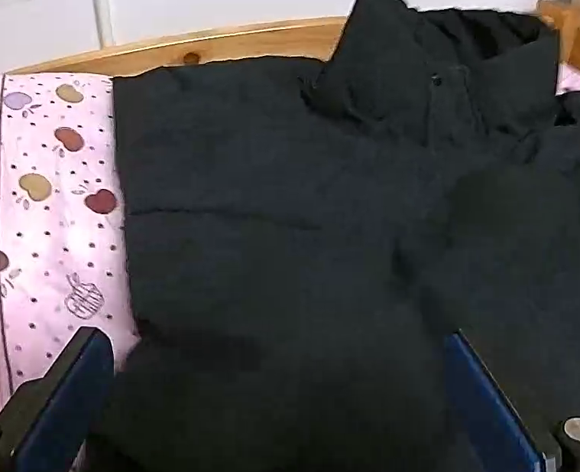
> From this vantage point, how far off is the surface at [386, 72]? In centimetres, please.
approx. 33.3 cm
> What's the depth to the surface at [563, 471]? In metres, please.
approx. 0.065 m
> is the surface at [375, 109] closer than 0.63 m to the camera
yes
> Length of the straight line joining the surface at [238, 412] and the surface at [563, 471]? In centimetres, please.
approx. 12.6 cm
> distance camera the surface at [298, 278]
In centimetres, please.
approx. 21.4 cm
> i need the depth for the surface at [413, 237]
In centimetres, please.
approx. 24.5 cm
